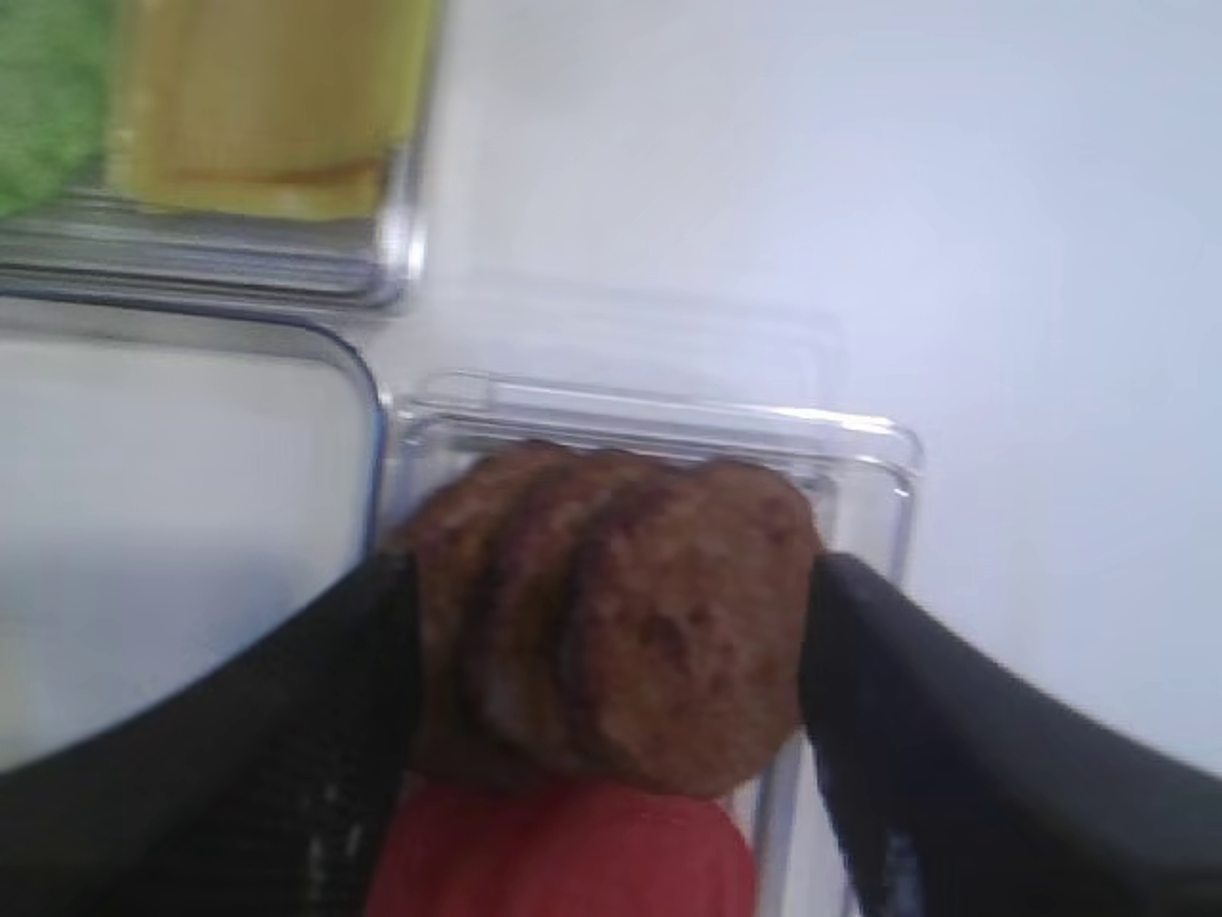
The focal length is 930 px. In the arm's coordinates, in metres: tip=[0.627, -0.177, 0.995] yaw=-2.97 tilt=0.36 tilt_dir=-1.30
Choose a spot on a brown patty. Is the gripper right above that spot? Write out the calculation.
Brown patty: at (684, 621)
Where the gripper would land: (626, 524)
Offset right in the image ~ 0.015 m
Offset up in the image ~ -0.025 m
Image right, in the arm's axes = (cos(yaw), sin(yaw)) = (cos(-2.97), sin(-2.97)) = (-0.985, -0.171)
Image up, in the arm's axes = (-sin(yaw), cos(yaw)) = (0.171, -0.985)
Move = offset right * image right + offset up * image up = 0.015 * (-0.985, -0.171) + (-0.025) * (0.171, -0.985) = (-0.019, 0.022) m
Goal = tip + move = (0.627, -0.177) + (-0.019, 0.022) = (0.608, -0.155) m
Length of the move = sqrt((-0.019)**2 + 0.022**2) = 0.029 m
Lined up (within 0.02 m)? 0.029 >= 0.02, so no
